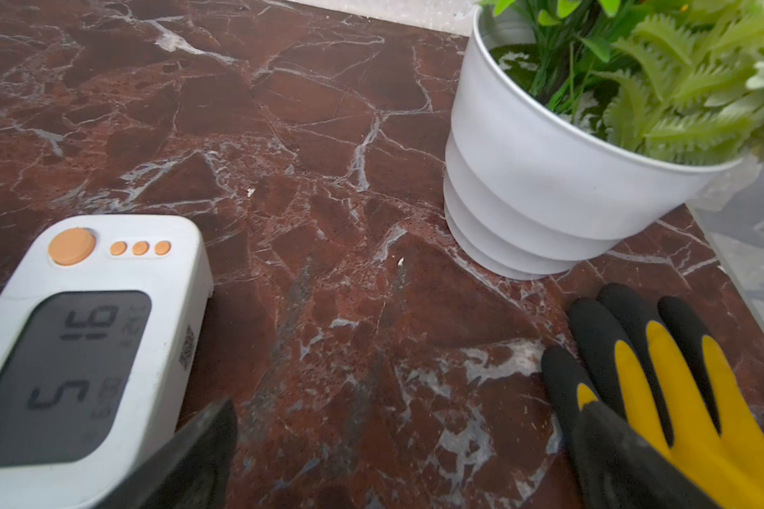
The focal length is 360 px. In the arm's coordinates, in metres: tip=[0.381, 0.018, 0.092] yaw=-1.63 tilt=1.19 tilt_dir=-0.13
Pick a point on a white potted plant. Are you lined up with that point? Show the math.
White potted plant: at (541, 196)
Spot straight below the gripper: (369, 468)
Gap right in the image: about 0.058 m
Gap up in the image: about 0.083 m
Image right, in the arm's axes = (cos(yaw), sin(yaw)) = (cos(-1.63), sin(-1.63)) = (-0.059, -0.998)
Image up, in the arm's axes = (-sin(yaw), cos(yaw)) = (0.998, -0.059)
Move = gap right * image right + gap up * image up = 0.058 * (-0.059, -0.998) + 0.083 * (0.998, -0.059) = (0.079, -0.063) m
Target = tip + move = (0.381, 0.018) + (0.079, -0.063) = (0.460, -0.045) m
Distance to move = sqrt(0.079^2 + (-0.063)^2) = 0.101 m
Lined up (within 0.02 m)? 0.101 >= 0.02, so no
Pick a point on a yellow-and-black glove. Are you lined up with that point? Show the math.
Yellow-and-black glove: at (682, 416)
Spot straight below the gripper: (369, 468)
Gap right in the image: about 0.142 m
Gap up in the image: about 0.021 m
Image right, in the arm's axes = (cos(yaw), sin(yaw)) = (cos(-1.63), sin(-1.63)) = (-0.059, -0.998)
Image up, in the arm's axes = (-sin(yaw), cos(yaw)) = (0.998, -0.059)
Move = gap right * image right + gap up * image up = 0.142 * (-0.059, -0.998) + 0.021 * (0.998, -0.059) = (0.013, -0.143) m
Target = tip + move = (0.381, 0.018) + (0.013, -0.143) = (0.394, -0.125) m
Distance to move = sqrt(0.013^2 + (-0.143)^2) = 0.144 m
Lined up (within 0.02 m)? 0.144 >= 0.02, so no
